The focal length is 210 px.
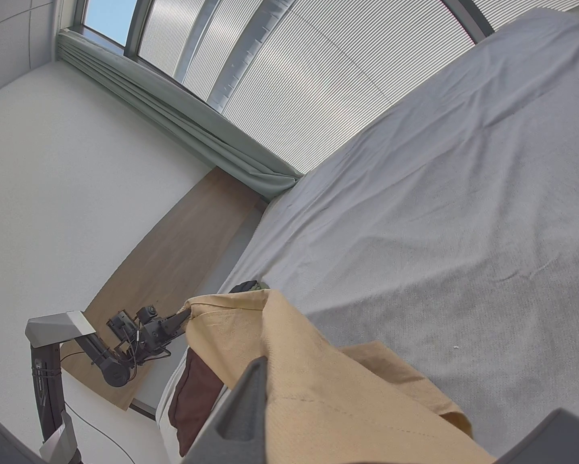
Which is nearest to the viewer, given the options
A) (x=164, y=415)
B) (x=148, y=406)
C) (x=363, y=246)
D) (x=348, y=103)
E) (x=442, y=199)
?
(x=442, y=199)

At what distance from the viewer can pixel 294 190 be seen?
1.20 meters

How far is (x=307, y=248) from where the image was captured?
57.7 cm

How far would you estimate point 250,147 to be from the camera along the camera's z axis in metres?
1.25

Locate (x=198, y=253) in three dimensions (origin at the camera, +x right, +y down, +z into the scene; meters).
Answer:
(-0.495, 0.116, 1.072)

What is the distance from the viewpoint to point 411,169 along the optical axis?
1.390 feet

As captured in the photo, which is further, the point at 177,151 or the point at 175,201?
the point at 177,151

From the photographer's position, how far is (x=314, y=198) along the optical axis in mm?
803

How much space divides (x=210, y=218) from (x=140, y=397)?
1.02 m

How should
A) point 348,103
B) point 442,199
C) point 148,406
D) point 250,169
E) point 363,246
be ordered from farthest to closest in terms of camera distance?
1. point 250,169
2. point 348,103
3. point 148,406
4. point 363,246
5. point 442,199

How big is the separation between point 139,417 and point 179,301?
58.5 cm

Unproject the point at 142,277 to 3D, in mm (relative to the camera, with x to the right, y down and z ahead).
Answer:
(-707, 211, 843)

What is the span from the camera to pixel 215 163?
130.2 cm

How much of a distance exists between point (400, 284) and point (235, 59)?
1346mm

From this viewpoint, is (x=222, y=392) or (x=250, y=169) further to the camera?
(x=250, y=169)

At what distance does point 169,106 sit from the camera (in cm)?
113.2

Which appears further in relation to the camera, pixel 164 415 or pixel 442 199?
pixel 164 415

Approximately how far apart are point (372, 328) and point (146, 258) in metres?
1.04

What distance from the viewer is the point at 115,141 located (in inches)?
41.67

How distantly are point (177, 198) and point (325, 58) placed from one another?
1140mm

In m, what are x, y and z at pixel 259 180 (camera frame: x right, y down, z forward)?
(-0.188, -0.335, 1.323)

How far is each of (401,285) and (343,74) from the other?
109.7 centimetres

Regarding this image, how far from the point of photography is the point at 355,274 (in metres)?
0.36
